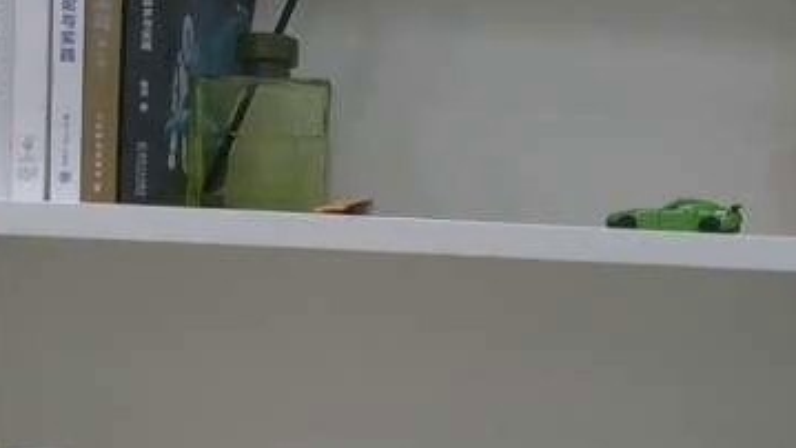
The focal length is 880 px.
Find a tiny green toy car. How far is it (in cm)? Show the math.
Location: (686, 214)
Opposite edges: (613, 215), (741, 215)
Apparent size = 741 - 613 = 128 px
Actual size ≈ 7.5 cm
Distance = focal length · actual size / apparent size = 880 · 7.5 / 128 = 51.6 cm
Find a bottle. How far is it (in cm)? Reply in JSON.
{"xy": [258, 143], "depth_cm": 55.7}
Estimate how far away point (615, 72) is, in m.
0.687
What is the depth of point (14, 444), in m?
0.666
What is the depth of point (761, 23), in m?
0.688
